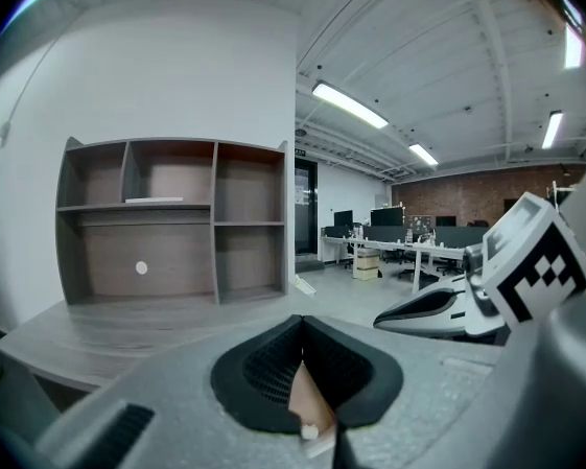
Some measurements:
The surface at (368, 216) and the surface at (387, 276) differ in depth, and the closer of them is the surface at (387, 276).
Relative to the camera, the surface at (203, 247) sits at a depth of 57 cm.
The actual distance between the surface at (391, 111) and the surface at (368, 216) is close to 309 cm.
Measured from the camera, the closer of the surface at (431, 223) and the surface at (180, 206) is the surface at (180, 206).
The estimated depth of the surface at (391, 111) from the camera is 192 cm.
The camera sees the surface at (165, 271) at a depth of 51 cm.
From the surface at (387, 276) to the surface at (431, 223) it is 266 cm.
